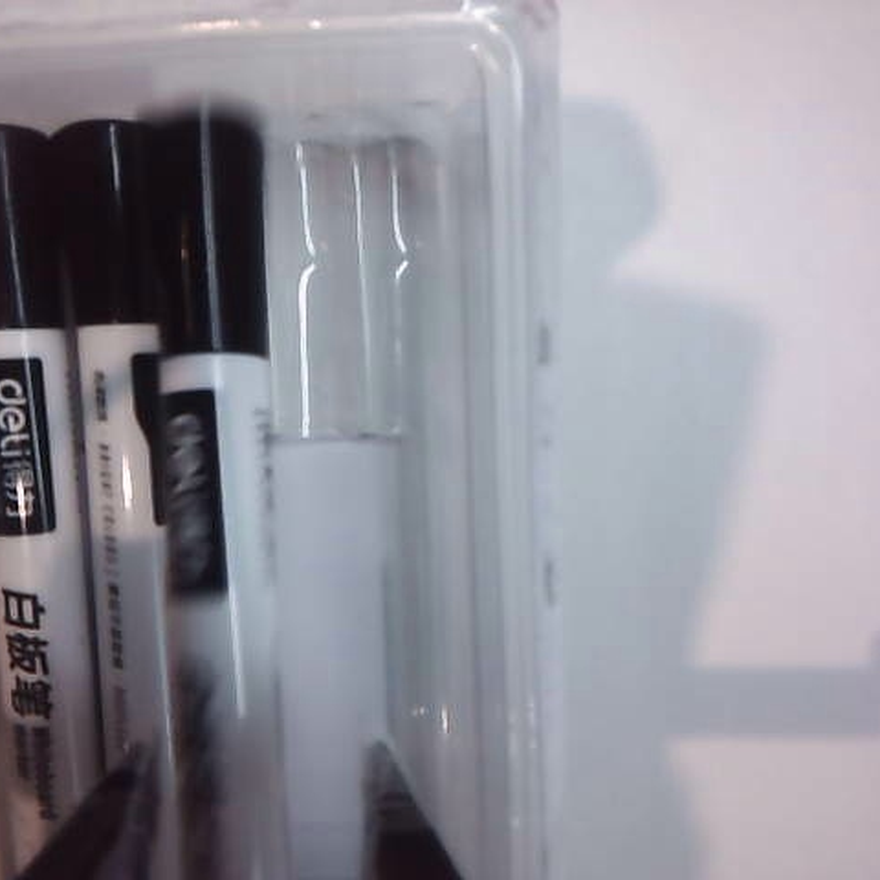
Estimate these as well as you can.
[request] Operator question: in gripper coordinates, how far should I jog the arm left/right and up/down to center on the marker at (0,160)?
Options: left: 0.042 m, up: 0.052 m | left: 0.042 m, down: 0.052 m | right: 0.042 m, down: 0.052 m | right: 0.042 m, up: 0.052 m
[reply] left: 0.042 m, up: 0.052 m
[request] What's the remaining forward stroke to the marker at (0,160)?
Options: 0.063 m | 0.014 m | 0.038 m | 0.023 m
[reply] 0.063 m
